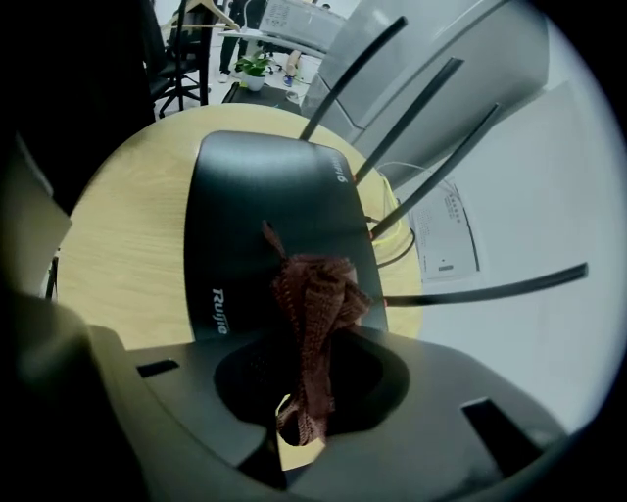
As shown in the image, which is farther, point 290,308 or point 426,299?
point 426,299

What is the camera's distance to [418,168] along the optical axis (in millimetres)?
665

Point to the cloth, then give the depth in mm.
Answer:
(314, 305), 84 mm

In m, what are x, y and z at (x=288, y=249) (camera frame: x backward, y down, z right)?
(-0.125, 0.001, -0.022)

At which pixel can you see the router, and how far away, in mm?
(265,205), 122 mm

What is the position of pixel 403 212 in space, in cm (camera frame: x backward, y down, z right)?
(-14.1, -3.9, 9.5)

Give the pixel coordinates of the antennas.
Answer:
[422, 97]

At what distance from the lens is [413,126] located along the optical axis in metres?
0.388

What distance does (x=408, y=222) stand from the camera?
1.777 ft

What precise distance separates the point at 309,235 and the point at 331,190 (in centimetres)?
6.3

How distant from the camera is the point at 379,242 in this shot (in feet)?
0.769

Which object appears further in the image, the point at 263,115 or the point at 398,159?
the point at 398,159

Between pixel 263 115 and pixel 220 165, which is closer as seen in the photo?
pixel 220 165

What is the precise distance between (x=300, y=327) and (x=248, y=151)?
16.5 centimetres

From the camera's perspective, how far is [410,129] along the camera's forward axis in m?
0.405

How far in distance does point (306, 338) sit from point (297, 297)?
0.026 metres

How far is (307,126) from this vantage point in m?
0.156

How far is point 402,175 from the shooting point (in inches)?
29.12

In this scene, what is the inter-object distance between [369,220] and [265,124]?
0.783 feet

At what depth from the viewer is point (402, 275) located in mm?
247
